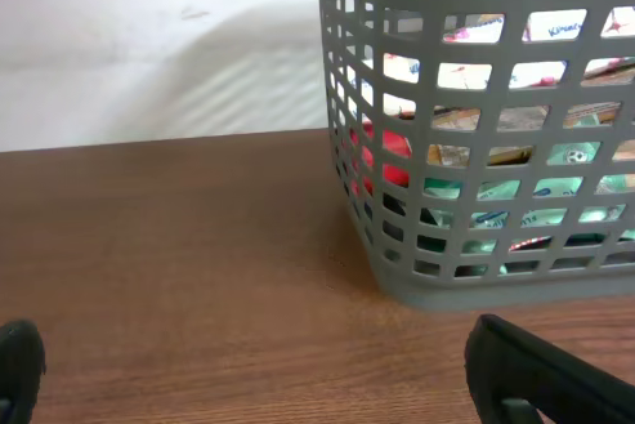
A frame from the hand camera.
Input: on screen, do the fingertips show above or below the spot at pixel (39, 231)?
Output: In the 2D image, the fingertips are below the spot at pixel (39, 231).
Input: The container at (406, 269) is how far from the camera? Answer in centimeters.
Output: I'd estimate 29.5 centimetres.
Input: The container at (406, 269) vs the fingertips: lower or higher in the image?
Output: The container at (406, 269) is higher in the image.
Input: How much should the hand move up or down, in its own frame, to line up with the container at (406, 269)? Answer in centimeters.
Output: Go 10.7 centimetres down.
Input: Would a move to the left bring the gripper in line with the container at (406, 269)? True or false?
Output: false
